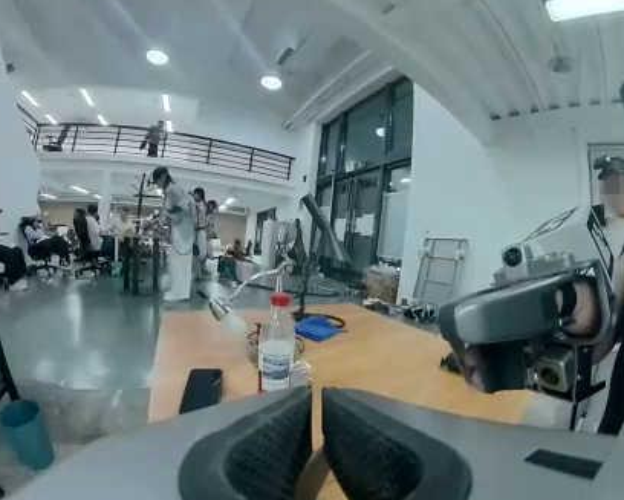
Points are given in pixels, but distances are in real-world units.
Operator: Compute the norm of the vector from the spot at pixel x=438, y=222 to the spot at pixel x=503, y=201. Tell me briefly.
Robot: Roughly 91 cm in a straight line.
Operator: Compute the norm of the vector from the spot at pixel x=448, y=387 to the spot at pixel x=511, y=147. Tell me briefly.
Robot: Roughly 309 cm in a straight line.
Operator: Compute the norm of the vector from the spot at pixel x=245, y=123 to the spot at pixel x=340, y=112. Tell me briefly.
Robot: Roughly 257 cm in a straight line.
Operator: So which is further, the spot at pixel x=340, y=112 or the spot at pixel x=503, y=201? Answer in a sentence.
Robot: The spot at pixel x=340, y=112 is further away.
